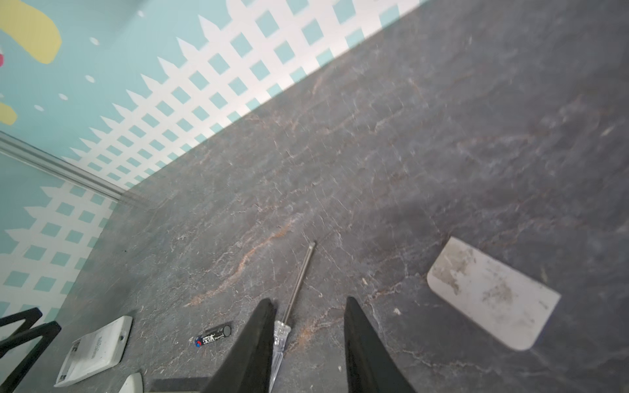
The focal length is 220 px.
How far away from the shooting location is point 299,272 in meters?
0.214

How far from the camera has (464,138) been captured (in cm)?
19.0

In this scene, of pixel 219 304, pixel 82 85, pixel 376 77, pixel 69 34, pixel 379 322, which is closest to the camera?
pixel 379 322

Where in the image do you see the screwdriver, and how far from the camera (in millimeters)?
(302, 272), 212 millimeters

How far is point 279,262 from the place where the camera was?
0.232 metres

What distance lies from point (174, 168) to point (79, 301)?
32.5 cm

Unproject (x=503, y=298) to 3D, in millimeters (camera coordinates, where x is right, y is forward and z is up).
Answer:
(110, 124, -59)

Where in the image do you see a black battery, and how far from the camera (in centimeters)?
[214,337], 22.4 centimeters

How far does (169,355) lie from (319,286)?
205mm

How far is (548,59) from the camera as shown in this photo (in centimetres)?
18.3

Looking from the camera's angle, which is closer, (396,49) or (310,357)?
(310,357)

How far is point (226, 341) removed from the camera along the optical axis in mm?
221

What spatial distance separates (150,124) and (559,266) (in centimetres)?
69.4

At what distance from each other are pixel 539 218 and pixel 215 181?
1.325 ft

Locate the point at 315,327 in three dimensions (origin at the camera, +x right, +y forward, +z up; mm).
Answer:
(6, 181, -107)

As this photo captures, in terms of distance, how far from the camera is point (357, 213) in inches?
8.29

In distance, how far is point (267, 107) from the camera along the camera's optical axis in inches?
16.57

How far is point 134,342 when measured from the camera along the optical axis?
302 mm

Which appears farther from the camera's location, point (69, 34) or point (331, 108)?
point (69, 34)
